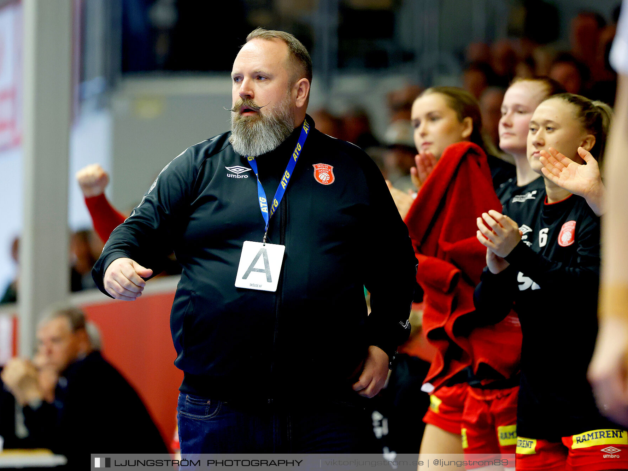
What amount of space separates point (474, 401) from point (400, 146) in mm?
6436

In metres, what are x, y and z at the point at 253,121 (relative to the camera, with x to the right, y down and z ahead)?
(-0.19, -0.36, 5.32)

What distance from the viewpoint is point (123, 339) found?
1283cm

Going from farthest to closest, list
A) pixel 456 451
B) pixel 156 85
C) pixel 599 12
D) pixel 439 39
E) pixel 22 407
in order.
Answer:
pixel 156 85 → pixel 439 39 → pixel 599 12 → pixel 22 407 → pixel 456 451

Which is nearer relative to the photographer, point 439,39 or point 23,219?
point 23,219

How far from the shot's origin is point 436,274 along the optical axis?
621 centimetres

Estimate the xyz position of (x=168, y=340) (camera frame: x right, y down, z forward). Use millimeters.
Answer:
(-1089, 783, 12477)

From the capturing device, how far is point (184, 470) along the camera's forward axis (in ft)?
16.7

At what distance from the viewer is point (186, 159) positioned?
5.36m

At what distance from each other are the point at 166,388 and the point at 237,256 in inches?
297

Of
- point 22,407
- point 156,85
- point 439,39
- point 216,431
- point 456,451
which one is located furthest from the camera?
point 156,85

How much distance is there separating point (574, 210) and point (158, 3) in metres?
14.3

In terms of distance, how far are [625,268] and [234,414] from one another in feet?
9.27

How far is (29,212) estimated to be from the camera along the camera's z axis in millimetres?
11581

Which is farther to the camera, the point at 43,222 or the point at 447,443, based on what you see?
the point at 43,222

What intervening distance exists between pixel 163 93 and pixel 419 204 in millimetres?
14189

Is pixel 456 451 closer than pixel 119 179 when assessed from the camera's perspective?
Yes

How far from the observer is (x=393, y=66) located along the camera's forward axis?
60.2 feet

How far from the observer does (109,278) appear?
4621 millimetres

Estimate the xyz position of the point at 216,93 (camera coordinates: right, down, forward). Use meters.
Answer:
(-1.17, -1.71, 20.02)

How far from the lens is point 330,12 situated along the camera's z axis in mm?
17673

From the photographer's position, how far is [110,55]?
1998 cm

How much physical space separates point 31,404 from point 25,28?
2.84 meters
